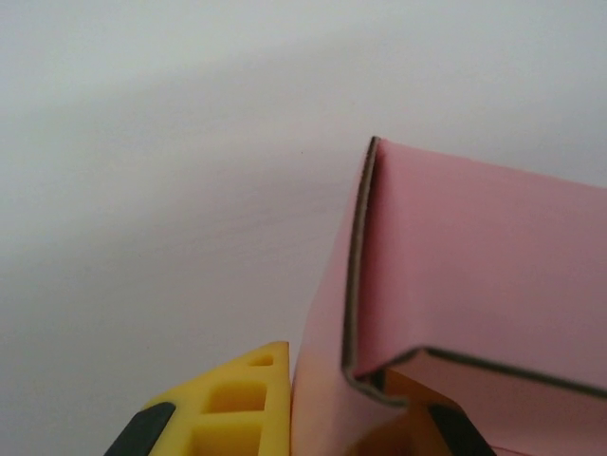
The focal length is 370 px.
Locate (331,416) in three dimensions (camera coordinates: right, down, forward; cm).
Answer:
(0.5, 3.1, 6.2)

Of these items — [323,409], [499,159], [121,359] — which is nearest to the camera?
[323,409]

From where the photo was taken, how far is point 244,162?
157mm

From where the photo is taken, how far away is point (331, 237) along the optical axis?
0.15 m

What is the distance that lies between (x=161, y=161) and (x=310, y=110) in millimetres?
68

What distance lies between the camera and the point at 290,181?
0.15m

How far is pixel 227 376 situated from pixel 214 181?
0.314 feet

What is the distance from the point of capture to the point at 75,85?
0.17 meters

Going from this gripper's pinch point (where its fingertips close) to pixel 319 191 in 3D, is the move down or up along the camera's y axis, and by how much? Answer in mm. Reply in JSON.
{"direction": "up", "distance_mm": 50}

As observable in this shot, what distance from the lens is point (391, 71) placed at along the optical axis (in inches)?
6.75

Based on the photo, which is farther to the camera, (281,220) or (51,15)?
(51,15)

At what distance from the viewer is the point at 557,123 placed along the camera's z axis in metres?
0.17

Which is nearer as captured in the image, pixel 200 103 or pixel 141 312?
pixel 141 312

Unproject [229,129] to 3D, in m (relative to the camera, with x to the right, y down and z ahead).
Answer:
(-0.030, -0.043, 0.161)

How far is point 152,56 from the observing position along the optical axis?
17.2cm

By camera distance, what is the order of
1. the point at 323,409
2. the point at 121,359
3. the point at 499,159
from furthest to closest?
1. the point at 499,159
2. the point at 121,359
3. the point at 323,409

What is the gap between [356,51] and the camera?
0.573ft

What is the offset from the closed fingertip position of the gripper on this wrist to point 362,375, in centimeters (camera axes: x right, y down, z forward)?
(1.1, -0.5, -1.9)

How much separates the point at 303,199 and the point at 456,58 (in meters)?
0.10

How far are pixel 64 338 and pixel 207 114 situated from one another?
10.5 cm

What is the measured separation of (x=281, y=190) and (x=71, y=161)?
9.0 centimetres

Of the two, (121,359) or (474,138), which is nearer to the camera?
(121,359)

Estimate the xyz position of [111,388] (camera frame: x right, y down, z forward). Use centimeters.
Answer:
(-6.7, 5.6, 13.0)

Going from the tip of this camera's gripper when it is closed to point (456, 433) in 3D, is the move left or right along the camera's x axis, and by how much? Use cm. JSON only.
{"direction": "right", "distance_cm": 2.2}

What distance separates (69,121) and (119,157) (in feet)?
0.10

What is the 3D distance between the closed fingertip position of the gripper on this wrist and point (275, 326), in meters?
0.05

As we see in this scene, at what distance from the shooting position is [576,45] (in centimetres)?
17.8
